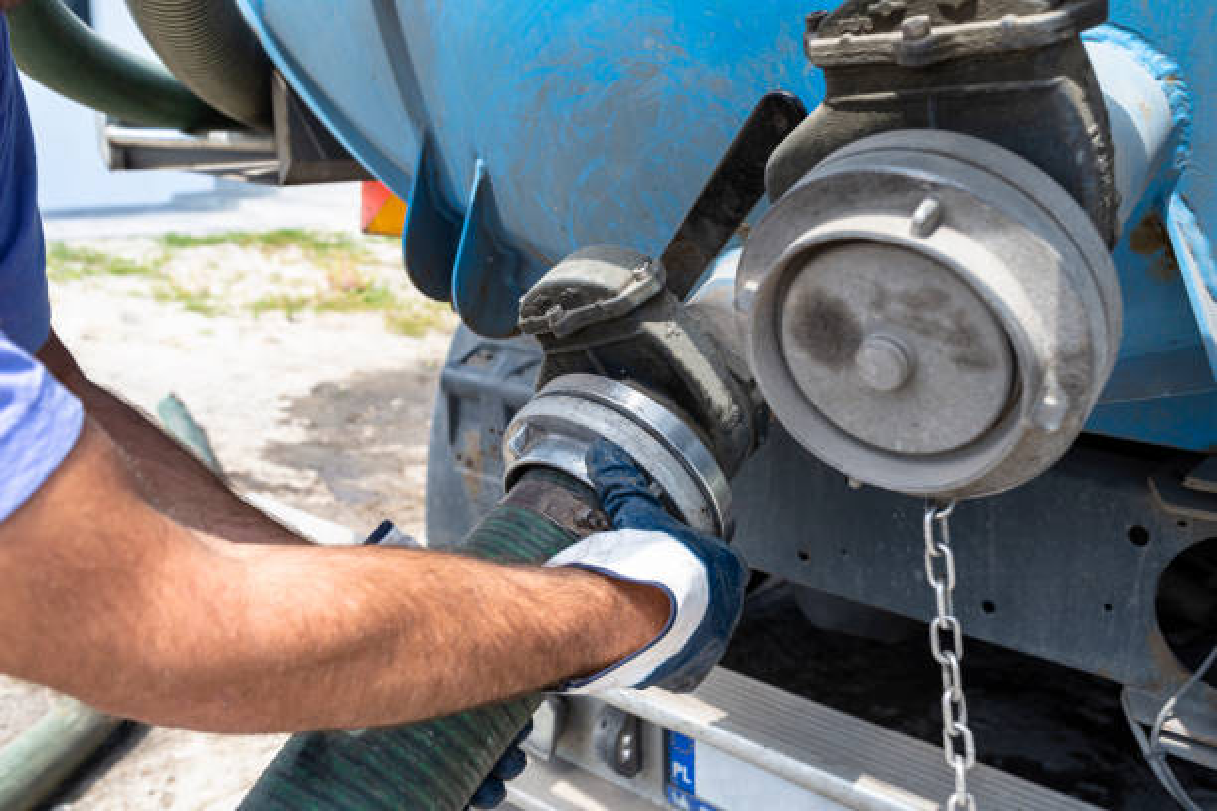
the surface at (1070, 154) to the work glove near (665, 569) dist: 30 cm
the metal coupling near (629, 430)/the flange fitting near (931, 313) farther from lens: The metal coupling
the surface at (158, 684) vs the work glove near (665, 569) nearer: The surface at (158, 684)
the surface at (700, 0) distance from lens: 103 cm
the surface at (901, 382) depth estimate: 90 cm
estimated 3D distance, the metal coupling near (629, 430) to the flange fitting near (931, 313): 22 cm
